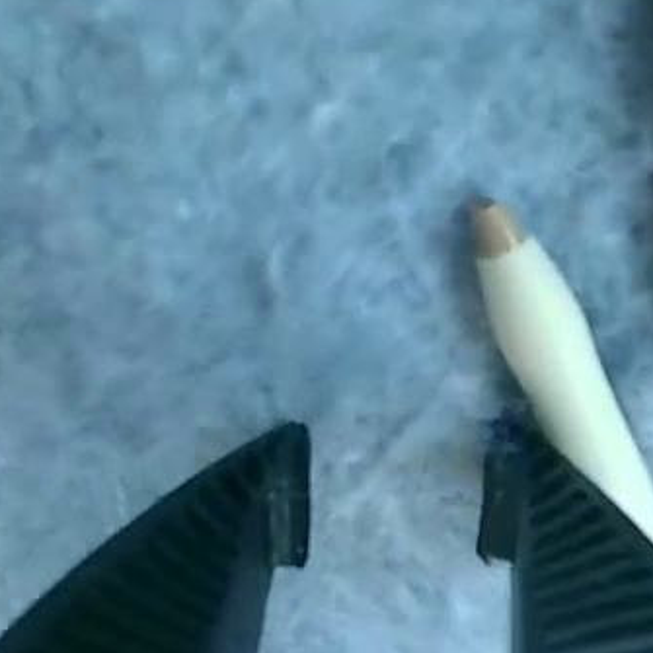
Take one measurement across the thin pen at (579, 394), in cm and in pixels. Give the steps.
Actual size ≈ 1.0 cm
Opposite edges: (535, 416), (607, 381)
Size in pixels = √((607 − 535)² + (416 − 381)²) = 80 px
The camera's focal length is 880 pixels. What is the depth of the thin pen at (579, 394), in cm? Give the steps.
Distance = focal length × actual size / size in pixels = 880 × 1.0 / 80 = 11.0 cm
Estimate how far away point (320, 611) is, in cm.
13.2
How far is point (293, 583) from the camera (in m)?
0.130
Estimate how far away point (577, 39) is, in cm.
10.1
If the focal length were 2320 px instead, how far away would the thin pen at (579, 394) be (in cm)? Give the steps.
Distance = focal length × actual size / size in pixels = 2320 × 1.0 / 80 = 29.0 cm
